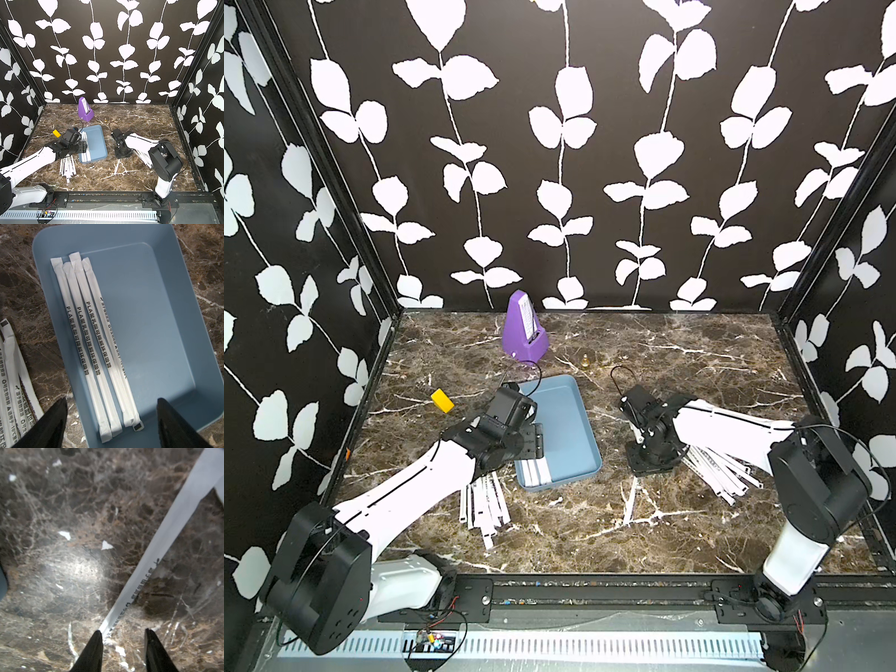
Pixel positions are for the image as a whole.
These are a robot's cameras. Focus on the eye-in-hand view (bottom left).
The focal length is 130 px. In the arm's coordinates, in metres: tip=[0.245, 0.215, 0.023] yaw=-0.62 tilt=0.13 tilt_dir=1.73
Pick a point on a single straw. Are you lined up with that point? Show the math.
Single straw: at (158, 554)
Where the gripper would land: (124, 619)
Offset right in the image ≈ 0.022 m
Offset up in the image ≈ 0.056 m
Image right, in the arm's axes = (cos(yaw), sin(yaw)) = (cos(-0.62), sin(-0.62)) = (0.814, -0.581)
Image up, in the arm's axes = (-sin(yaw), cos(yaw)) = (0.581, 0.814)
Move = offset right × image right + offset up × image up = 0.022 × (0.814, -0.581) + 0.056 × (0.581, 0.814) = (0.050, 0.033) m
New position = tip + move = (0.245, 0.215) + (0.050, 0.033) = (0.295, 0.248) m
Length of the move = √(0.050² + 0.033²) = 0.060 m
Lined up (within 0.02 m)? 0.060 ≥ 0.02, so no
